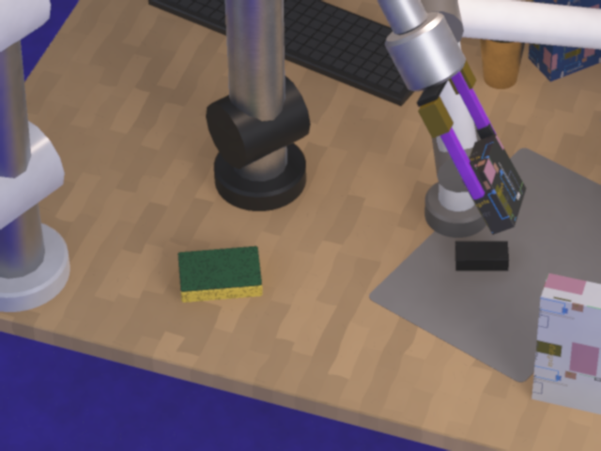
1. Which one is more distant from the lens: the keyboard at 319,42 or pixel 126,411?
pixel 126,411
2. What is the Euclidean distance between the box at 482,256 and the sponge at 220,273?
0.34 m
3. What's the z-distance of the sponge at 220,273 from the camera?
2.85 m
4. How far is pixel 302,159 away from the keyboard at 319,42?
0.26 m
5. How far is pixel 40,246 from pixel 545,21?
0.70 m
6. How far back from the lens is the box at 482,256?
2.86 m
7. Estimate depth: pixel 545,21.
2.75 m
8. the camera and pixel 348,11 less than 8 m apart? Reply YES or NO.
YES
